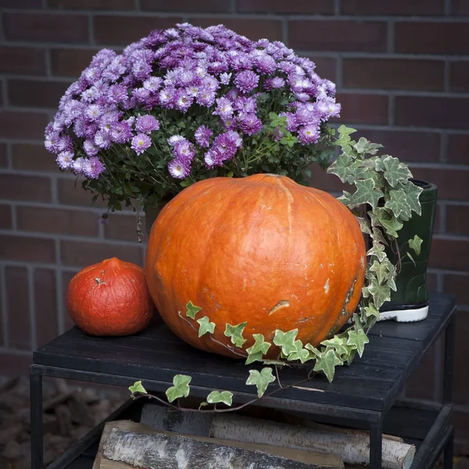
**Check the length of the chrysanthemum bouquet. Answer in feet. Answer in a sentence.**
The span of the chrysanthemum bouquet along its longest direction is 1.4 feet.

